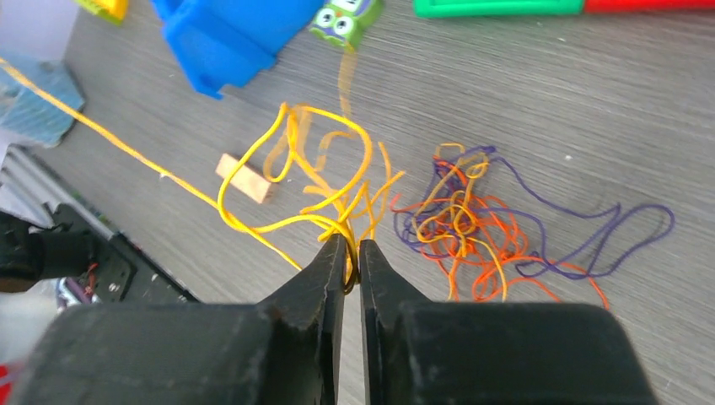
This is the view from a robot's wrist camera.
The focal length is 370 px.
sensor-to-spot at pixel (438, 199) distance: 304 mm.
sensor-to-spot at pixel (6, 165) distance: 634 mm.
sensor-to-spot at pixel (18, 223) distance: 415 mm.
sensor-to-spot at pixel (144, 22) distance: 498 mm.
sensor-to-spot at pixel (293, 251) distance: 365 mm.
sensor-to-spot at pixel (661, 120) distance: 245 mm.
